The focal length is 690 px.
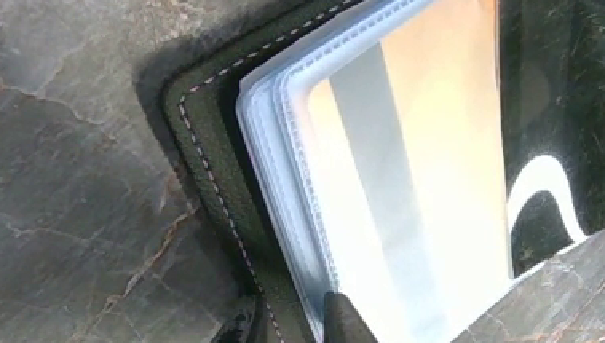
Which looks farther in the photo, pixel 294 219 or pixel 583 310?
pixel 583 310

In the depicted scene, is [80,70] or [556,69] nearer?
[80,70]

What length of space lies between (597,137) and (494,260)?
0.041 metres

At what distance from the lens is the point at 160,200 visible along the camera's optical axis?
0.128 meters

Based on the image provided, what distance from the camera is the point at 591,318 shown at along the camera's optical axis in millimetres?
233

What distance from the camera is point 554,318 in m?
0.220

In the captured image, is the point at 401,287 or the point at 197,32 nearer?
the point at 197,32

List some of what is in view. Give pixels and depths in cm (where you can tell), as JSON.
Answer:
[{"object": "clear sleeve", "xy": [294, 141]}, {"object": "black card", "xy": [589, 93], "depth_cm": 16.8}]

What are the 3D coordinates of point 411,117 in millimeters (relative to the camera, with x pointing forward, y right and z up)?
(142, 22, 11)

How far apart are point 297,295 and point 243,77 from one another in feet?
0.166

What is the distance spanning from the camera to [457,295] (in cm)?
17.5

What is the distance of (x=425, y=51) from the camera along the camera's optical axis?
0.138 m

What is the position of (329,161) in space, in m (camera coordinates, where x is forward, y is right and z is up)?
(0.133, 0.005, 0.002)

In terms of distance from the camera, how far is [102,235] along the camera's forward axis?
12.5 centimetres

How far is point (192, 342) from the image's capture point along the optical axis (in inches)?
5.72

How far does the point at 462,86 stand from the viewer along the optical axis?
148 millimetres

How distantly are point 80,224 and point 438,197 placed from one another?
78mm
